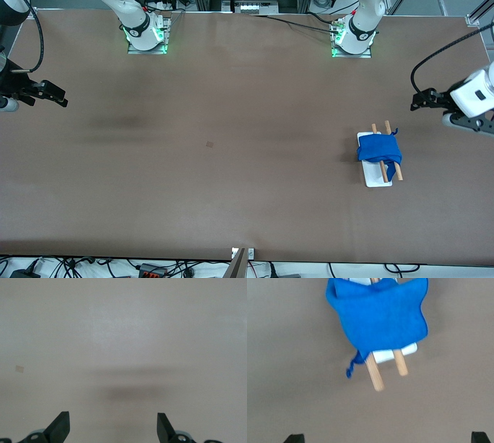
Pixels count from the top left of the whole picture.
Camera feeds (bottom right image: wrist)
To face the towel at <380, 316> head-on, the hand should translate 2.9 centimetres to the left and 6.3 centimetres up.
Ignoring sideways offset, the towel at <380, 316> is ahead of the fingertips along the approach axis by 24.6 centimetres.
